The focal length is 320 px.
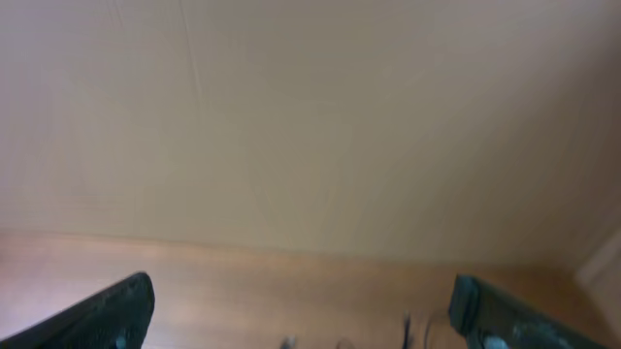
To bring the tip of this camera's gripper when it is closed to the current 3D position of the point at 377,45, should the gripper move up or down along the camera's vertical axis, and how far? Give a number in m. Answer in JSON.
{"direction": "up", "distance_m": 0.207}

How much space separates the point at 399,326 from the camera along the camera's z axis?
22.90 inches

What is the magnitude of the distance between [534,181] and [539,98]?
0.163 m

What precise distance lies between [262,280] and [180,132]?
34.1 centimetres

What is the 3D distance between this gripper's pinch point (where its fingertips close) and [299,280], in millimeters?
595

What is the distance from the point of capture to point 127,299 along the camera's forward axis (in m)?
0.080

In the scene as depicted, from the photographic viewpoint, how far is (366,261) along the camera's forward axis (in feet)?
2.283

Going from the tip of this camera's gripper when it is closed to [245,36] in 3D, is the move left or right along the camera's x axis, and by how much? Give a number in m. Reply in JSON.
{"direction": "left", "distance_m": 0.084}

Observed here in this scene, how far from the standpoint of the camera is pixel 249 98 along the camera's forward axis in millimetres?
488

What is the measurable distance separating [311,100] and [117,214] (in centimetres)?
52.2

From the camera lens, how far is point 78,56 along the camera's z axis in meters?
0.470

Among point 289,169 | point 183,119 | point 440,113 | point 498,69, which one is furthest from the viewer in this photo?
point 289,169

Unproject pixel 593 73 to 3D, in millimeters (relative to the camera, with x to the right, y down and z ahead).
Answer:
(383, -135, 418)

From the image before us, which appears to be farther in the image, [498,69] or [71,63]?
[71,63]

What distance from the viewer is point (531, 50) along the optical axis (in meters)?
0.408

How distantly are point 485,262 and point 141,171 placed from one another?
74.3cm

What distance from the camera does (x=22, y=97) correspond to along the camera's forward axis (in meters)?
0.526

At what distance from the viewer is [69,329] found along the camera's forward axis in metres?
0.062

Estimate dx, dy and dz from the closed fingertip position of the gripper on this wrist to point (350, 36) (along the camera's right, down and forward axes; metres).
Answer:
(0.058, -0.217, 0.322)

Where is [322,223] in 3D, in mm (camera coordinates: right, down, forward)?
(32, 103, 652)

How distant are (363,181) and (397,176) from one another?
0.198 feet

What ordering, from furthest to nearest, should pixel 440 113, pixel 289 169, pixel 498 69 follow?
1. pixel 289 169
2. pixel 440 113
3. pixel 498 69

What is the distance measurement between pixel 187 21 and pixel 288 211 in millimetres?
377

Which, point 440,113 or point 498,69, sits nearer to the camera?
point 498,69

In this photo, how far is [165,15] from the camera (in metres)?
0.422

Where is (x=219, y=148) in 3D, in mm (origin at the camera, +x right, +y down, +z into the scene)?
(-154, -44, 554)
